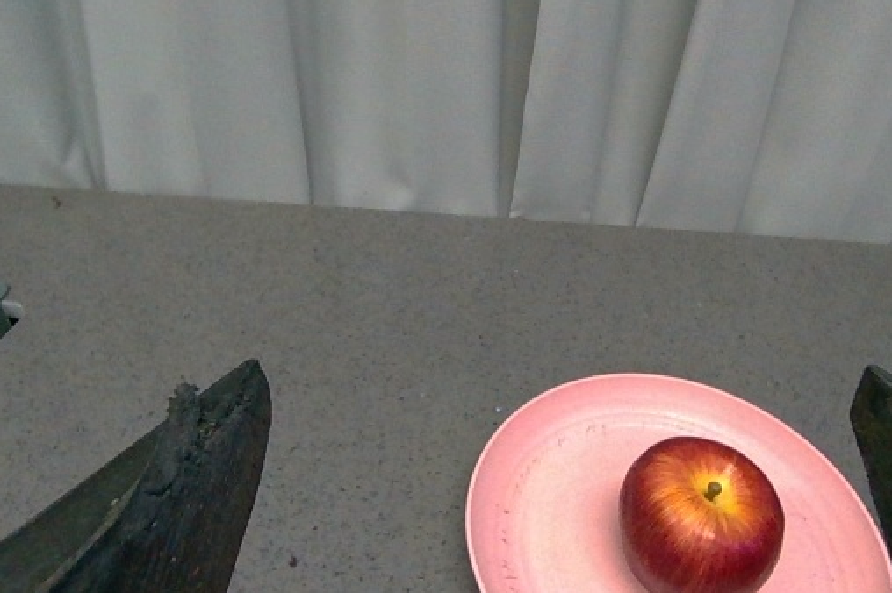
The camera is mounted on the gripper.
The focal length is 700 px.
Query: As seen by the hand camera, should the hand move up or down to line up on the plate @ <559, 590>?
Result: down
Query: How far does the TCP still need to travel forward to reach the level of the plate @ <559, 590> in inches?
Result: 5.9 inches
